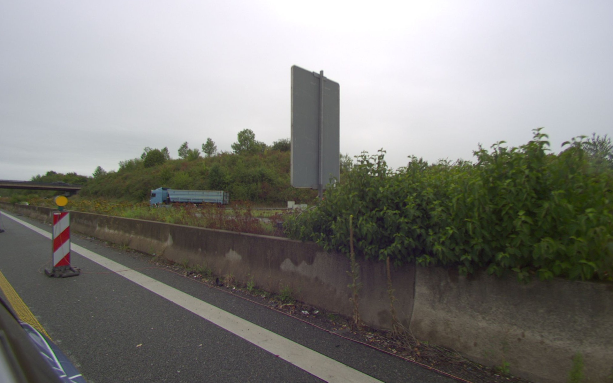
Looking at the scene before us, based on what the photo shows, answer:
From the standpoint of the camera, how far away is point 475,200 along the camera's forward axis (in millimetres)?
2774

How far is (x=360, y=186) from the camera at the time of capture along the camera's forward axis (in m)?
3.75

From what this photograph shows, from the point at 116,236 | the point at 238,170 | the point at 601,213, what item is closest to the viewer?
the point at 601,213

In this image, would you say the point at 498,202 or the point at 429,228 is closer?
the point at 498,202

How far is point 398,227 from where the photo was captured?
3324mm

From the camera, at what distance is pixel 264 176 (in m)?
67.7

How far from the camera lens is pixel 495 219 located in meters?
2.62

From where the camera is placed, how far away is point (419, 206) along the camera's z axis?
3.29 metres

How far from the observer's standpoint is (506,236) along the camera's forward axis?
107 inches

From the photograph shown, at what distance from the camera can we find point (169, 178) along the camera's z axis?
75.6 metres

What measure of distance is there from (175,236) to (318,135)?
3.93 metres

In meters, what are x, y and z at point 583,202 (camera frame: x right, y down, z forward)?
(2.02, 0.09, 2.29)

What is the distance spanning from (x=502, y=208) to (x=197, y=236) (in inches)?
213

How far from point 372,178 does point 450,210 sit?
1.04m

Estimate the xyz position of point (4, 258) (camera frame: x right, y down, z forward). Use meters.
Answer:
(-7.22, 1.60, 7.73)

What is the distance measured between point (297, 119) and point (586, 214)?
153 inches

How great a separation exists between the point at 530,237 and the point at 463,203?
69cm

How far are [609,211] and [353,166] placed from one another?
241 cm

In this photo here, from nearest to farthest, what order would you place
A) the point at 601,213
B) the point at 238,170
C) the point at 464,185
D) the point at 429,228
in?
the point at 601,213 → the point at 429,228 → the point at 464,185 → the point at 238,170

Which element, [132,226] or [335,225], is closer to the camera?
[335,225]

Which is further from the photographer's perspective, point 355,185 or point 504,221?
point 355,185

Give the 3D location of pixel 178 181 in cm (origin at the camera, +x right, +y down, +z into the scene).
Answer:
(-2681, -189, 6923)

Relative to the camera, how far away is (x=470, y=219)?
286 cm
